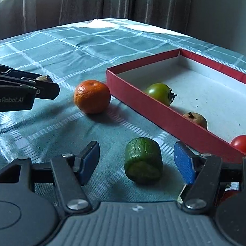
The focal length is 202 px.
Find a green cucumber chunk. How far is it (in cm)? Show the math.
Location: (143, 164)
Edge pixels: (124, 160), (162, 160)
Apparent size = 162 − 124 = 38 px
Actual size ≈ 3.0 cm
Distance = focal length × actual size / apparent size = 202 × 3.0 / 38 = 15.9 cm
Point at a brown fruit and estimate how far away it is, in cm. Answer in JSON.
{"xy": [196, 120], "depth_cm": 20.2}
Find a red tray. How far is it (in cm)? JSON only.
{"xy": [139, 93], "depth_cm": 22.7}
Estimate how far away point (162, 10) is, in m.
1.179
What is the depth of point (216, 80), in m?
0.343
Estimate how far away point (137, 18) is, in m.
1.055
